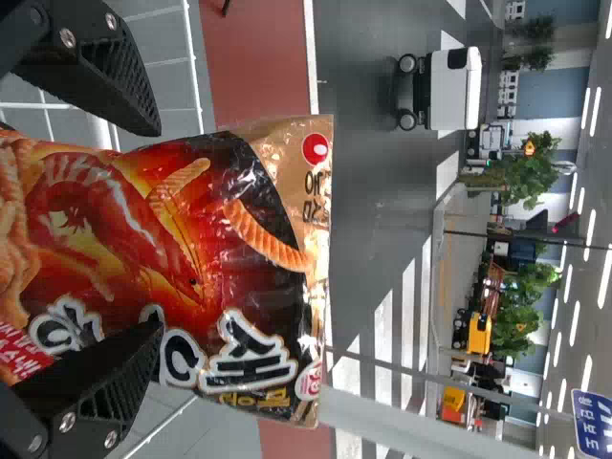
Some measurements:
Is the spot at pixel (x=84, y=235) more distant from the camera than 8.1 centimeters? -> Yes
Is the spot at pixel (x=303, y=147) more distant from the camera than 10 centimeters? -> Yes
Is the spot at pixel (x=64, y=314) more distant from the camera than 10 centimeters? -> Yes
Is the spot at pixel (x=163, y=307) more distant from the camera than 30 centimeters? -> No
